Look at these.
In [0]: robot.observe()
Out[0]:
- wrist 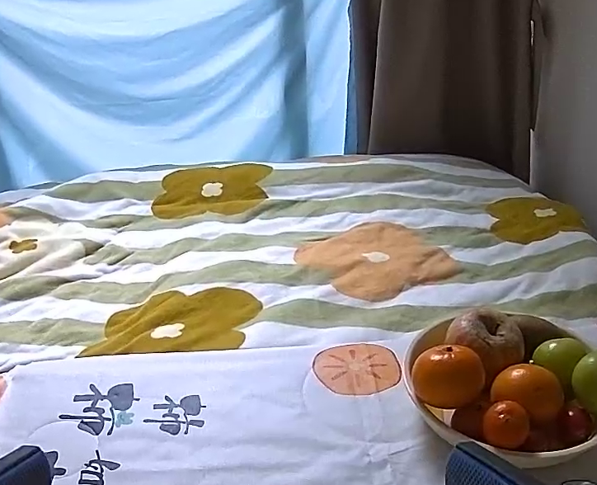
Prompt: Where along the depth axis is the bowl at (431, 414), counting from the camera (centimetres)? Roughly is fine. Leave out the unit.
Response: 45

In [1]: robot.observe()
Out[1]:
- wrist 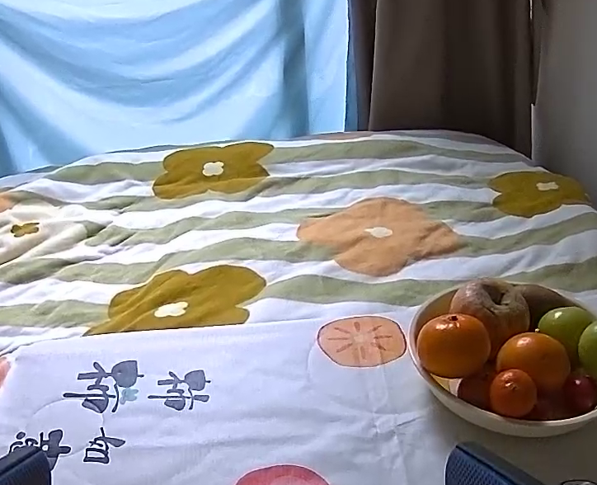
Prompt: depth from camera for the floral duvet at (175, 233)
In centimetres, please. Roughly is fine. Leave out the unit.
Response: 117

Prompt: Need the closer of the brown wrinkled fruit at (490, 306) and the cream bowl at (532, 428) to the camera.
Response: cream bowl

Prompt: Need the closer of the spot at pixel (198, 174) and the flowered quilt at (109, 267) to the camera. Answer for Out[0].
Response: flowered quilt at (109, 267)

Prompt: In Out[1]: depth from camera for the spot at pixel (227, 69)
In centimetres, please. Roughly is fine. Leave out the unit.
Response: 174

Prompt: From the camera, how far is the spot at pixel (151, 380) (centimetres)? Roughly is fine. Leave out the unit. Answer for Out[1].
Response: 52

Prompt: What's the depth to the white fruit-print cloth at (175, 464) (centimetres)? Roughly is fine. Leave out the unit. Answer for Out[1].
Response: 43

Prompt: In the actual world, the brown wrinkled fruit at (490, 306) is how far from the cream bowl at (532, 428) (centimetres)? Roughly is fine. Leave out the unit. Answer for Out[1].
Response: 11

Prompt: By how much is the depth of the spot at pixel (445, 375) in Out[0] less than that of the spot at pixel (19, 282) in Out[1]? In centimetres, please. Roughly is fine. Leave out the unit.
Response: 60

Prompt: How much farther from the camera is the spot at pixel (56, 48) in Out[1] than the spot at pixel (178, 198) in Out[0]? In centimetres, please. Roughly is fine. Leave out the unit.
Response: 23

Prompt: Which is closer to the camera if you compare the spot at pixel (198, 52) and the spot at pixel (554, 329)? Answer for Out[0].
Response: spot at pixel (554, 329)

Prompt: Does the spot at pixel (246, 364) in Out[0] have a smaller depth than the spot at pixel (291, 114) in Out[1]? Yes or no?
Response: yes

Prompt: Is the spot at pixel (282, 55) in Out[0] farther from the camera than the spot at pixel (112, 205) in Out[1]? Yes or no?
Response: yes

